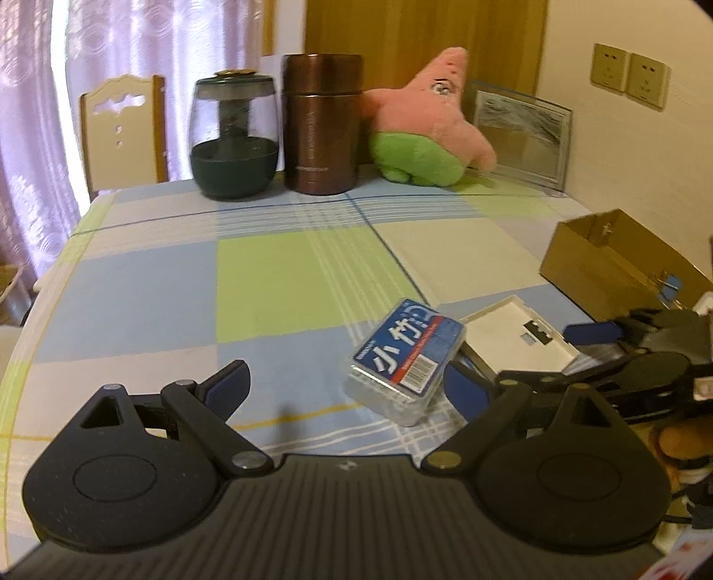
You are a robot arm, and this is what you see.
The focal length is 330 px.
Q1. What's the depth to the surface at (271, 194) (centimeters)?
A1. Roughly 42.7 centimetres

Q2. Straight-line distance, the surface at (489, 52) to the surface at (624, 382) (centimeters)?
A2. Roughly 61.1 centimetres

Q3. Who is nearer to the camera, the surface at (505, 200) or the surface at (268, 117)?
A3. The surface at (268, 117)

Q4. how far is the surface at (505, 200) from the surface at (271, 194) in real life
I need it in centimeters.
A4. Roughly 35.4 centimetres

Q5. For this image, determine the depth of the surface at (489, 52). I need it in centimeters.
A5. Roughly 46.9 centimetres

